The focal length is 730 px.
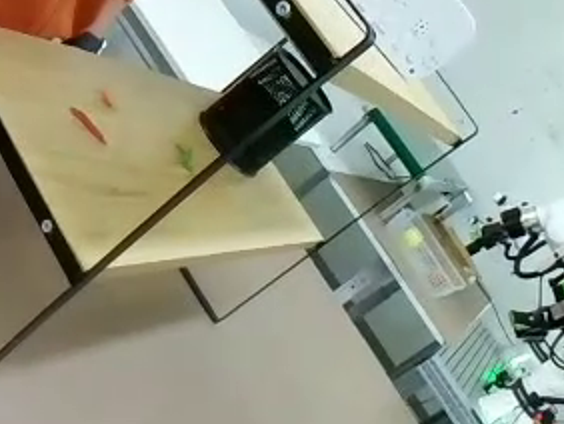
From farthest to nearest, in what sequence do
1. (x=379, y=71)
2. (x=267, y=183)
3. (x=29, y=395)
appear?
(x=267, y=183) > (x=29, y=395) > (x=379, y=71)

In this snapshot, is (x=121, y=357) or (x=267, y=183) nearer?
(x=121, y=357)

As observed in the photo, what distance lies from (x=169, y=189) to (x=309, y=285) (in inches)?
24.32

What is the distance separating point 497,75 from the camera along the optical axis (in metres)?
3.368

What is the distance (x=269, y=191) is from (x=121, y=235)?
0.298 metres

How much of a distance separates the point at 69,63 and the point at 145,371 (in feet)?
0.955

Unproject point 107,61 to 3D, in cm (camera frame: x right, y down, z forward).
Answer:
(-15.0, -13.1, 60.1)

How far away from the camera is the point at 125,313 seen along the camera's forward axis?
688 mm

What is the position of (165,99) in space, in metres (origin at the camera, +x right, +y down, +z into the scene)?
(-0.107, -0.105, 0.652)

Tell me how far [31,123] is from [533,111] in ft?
10.477

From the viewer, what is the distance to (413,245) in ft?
7.230

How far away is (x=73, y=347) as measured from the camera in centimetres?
59.6

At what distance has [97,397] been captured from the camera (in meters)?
0.578

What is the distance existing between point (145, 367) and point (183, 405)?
0.053m

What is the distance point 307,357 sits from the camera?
95.2cm

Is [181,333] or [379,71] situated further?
[181,333]

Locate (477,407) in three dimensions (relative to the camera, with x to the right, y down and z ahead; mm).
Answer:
(560, 552, 1957)

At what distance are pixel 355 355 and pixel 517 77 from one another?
2.613 metres

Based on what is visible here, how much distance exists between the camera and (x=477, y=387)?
82.21 inches

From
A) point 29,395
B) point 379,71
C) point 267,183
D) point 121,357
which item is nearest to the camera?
point 379,71

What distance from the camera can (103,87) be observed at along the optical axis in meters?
0.563

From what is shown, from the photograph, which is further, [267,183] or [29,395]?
[267,183]

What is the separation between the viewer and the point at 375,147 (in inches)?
99.38
